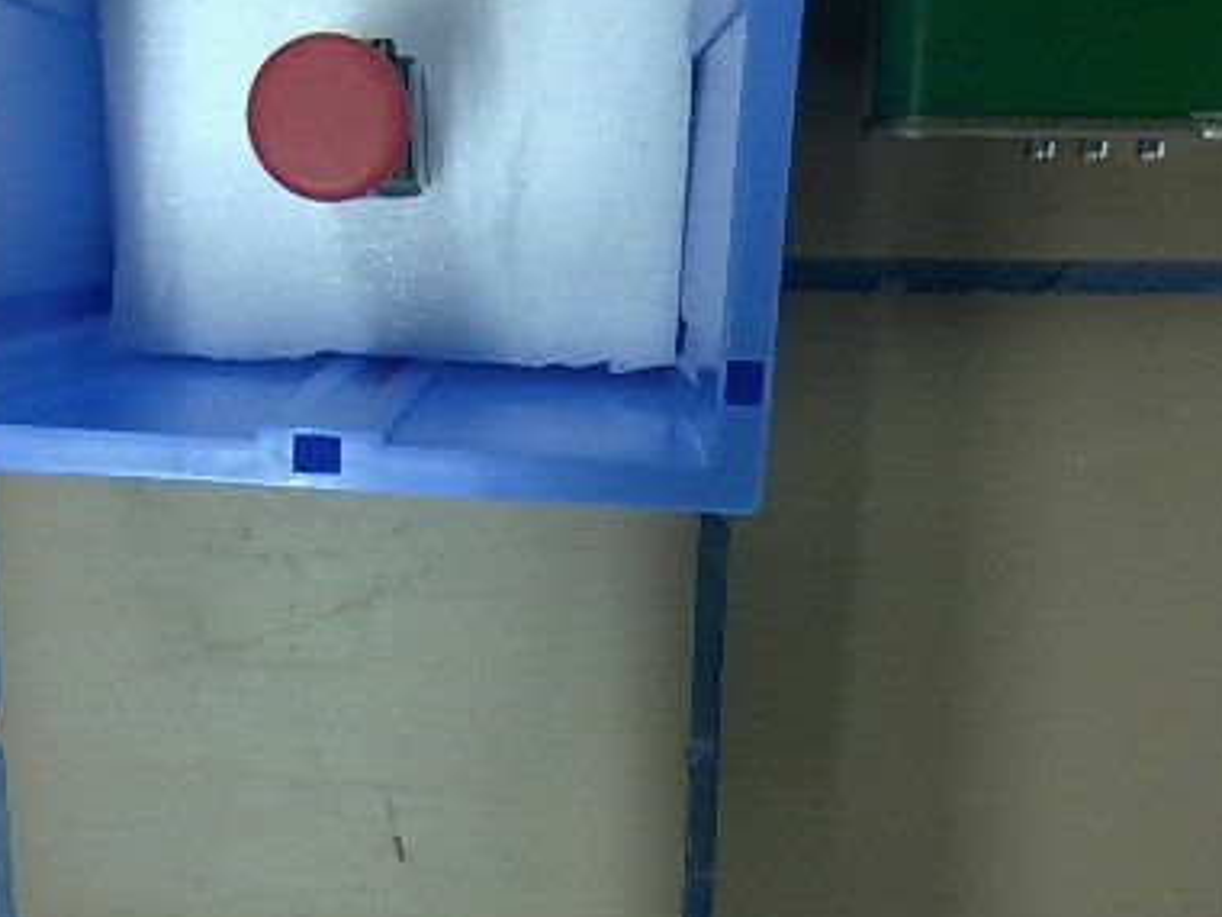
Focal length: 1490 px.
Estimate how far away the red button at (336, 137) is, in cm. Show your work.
Physical size ≈ 3.7 cm
Edge pixels: (336, 33), (336, 201)
Apparent size = 201 - 33 = 168 px
Depth = focal length * physical size / apparent size = 1490 * 3.7 / 168 = 32.8 cm
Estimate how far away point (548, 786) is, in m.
0.498
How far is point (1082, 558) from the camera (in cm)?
47.7
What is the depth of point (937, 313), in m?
0.461
